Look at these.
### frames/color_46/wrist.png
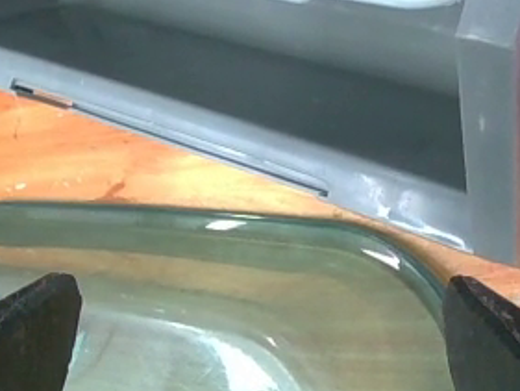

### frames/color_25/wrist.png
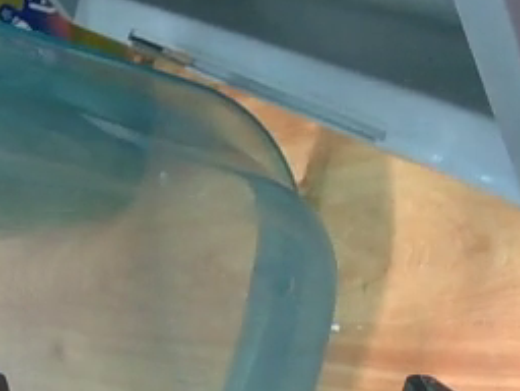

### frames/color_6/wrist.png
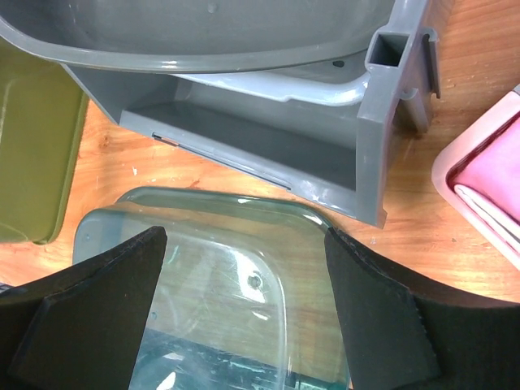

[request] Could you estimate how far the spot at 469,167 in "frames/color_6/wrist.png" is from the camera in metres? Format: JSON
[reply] {"answer_m": 0.191}
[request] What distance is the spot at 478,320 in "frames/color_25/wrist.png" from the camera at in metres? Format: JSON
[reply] {"answer_m": 0.310}
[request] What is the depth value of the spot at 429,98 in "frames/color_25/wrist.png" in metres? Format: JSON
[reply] {"answer_m": 0.235}
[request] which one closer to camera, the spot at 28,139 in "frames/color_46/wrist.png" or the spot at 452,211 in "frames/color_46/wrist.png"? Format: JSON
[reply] {"answer": "spot at 452,211 in \"frames/color_46/wrist.png\""}
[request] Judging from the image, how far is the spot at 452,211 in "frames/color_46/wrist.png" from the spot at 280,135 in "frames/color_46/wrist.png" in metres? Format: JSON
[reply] {"answer_m": 0.069}
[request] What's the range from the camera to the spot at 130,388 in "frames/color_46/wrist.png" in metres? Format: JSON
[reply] {"answer_m": 0.312}
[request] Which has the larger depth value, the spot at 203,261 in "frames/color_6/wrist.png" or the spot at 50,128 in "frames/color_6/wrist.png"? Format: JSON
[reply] {"answer": "spot at 50,128 in \"frames/color_6/wrist.png\""}
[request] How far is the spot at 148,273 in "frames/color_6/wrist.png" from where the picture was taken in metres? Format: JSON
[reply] {"answer_m": 0.129}
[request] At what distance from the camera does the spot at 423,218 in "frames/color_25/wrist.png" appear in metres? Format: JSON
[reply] {"answer_m": 0.335}
